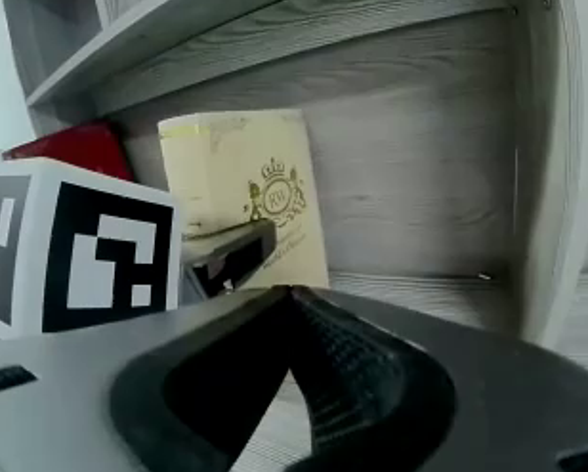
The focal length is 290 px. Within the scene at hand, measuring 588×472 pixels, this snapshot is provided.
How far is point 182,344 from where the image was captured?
0.244ft

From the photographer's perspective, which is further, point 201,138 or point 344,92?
point 344,92

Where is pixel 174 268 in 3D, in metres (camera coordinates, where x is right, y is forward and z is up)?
(-0.052, 0.126, -0.016)

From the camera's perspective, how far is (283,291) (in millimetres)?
116

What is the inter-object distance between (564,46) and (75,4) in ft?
2.093

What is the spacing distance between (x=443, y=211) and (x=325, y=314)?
23.9 cm

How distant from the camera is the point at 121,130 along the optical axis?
1.457 ft

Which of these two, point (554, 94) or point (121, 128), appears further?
point (121, 128)

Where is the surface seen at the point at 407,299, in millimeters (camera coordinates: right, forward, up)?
(125, 322, -74)

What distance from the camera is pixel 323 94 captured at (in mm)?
264

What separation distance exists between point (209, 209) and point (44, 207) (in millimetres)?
121

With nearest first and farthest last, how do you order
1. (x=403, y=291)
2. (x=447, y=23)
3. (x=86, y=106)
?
1. (x=447, y=23)
2. (x=403, y=291)
3. (x=86, y=106)

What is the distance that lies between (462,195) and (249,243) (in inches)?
8.39

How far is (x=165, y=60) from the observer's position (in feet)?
0.972

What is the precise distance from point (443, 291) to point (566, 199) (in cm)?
20.8

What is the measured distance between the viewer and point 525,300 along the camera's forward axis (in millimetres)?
214

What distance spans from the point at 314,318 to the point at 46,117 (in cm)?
51.7

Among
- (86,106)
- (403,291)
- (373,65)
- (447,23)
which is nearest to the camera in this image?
(447,23)

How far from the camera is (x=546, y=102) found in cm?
12.1

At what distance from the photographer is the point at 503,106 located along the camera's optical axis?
199 millimetres

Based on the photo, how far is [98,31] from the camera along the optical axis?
33.5 cm

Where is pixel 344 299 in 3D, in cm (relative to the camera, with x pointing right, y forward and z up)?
(1.8, 10.8, -2.3)

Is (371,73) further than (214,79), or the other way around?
(214,79)
